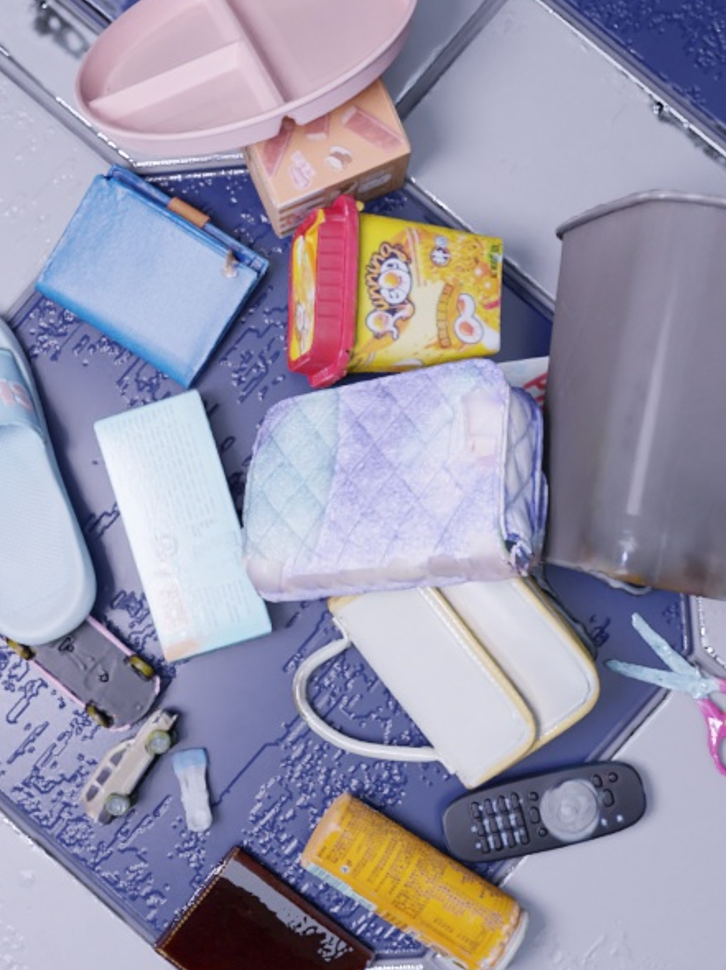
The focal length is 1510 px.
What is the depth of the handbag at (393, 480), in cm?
95.4
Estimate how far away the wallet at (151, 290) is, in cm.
103.5
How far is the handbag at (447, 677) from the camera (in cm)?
100.0
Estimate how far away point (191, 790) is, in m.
1.02
